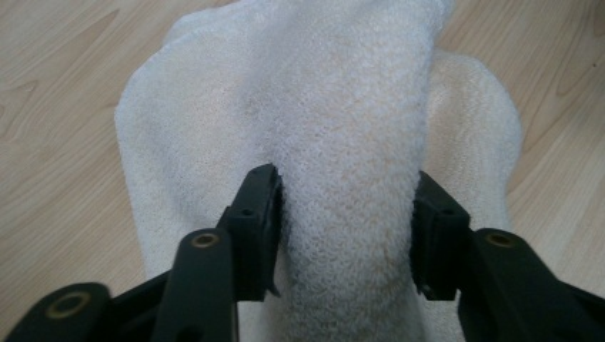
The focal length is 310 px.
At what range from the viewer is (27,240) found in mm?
176

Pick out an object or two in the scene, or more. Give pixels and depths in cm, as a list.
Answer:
- towel (343, 143): 9.1 cm

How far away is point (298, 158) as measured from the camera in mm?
96

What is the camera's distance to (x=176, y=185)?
161mm

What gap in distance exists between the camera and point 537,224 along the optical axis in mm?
180

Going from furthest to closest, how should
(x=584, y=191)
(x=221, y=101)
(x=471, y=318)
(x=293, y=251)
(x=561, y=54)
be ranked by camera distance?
(x=561, y=54), (x=584, y=191), (x=221, y=101), (x=293, y=251), (x=471, y=318)

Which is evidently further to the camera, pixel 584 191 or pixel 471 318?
pixel 584 191

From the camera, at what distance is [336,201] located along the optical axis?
87mm

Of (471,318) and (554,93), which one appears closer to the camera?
(471,318)

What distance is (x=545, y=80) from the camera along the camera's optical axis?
0.670 ft

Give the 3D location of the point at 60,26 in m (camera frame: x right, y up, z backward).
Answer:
(-0.166, 0.100, -0.211)

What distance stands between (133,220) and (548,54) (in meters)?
0.288

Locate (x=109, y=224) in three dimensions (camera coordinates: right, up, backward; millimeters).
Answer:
(-112, -31, -178)

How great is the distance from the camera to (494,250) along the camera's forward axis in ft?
0.215

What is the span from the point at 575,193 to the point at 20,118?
13.61 inches

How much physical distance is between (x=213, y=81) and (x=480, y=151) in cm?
13.8

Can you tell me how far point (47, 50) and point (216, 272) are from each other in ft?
0.773

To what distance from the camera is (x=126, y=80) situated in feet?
0.659
